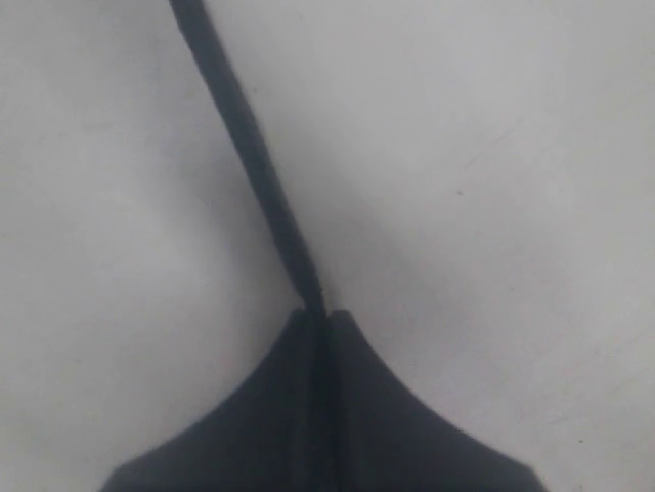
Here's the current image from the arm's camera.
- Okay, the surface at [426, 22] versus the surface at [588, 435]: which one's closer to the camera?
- the surface at [426, 22]
